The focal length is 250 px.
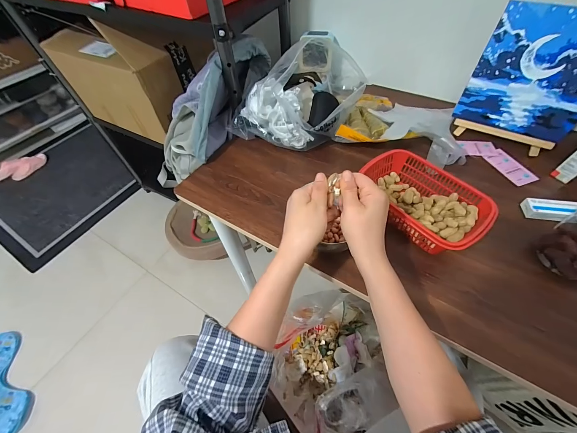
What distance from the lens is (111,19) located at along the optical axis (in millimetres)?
679

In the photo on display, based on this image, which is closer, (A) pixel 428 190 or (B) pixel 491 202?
(B) pixel 491 202

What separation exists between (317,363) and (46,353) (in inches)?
41.48

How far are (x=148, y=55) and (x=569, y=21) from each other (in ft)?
3.165

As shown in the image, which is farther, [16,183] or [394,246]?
[16,183]

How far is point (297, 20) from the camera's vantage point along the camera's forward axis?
0.688 metres

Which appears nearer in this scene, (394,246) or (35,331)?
(394,246)

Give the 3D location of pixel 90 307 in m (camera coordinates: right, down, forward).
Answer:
(-0.850, 0.392, 1.079)

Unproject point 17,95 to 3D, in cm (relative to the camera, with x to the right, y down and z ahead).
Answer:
(-171.9, -76.9, 159.5)

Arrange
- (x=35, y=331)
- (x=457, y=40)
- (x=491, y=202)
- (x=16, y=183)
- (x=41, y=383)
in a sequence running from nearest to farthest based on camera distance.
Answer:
(x=491, y=202)
(x=457, y=40)
(x=41, y=383)
(x=35, y=331)
(x=16, y=183)

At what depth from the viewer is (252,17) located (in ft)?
1.802

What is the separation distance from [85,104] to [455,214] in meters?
1.350

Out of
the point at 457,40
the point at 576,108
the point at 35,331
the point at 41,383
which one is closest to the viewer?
the point at 576,108

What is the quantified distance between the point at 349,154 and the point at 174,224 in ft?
2.923

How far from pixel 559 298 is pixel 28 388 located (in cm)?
152.2

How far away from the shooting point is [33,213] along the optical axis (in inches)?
54.45

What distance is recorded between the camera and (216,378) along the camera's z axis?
0.866 ft

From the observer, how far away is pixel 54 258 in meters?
1.212

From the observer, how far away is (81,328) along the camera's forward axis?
1022 mm

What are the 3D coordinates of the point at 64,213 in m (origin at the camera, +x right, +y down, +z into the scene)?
(-1.246, -0.015, 1.398)

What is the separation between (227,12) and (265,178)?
333mm

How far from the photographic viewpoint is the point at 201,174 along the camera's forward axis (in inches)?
21.35

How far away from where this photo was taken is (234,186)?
521mm
